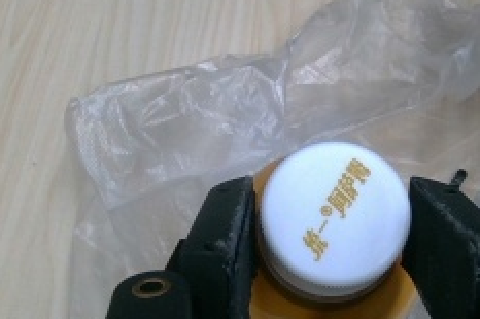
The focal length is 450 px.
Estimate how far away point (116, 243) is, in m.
0.233
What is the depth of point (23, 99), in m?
0.279
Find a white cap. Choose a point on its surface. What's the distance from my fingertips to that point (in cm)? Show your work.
Where the fingertips would meet: at (330, 215), depth ≈ 11.4 cm
White cap: at (336, 206), depth ≈ 7.4 cm
Ahead = object depth - fingertip depth = 7.4 - 11.4 = -4.0 cm
Right of the fingertips ≈ -0.2 cm
Down from the fingertips ≈ -0.4 cm
Total distance = √(ahead² + right² + down²) = √((-4.0)² + (-0.2)² + (-0.4)²) = 4.0 cm
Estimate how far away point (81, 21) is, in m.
0.296
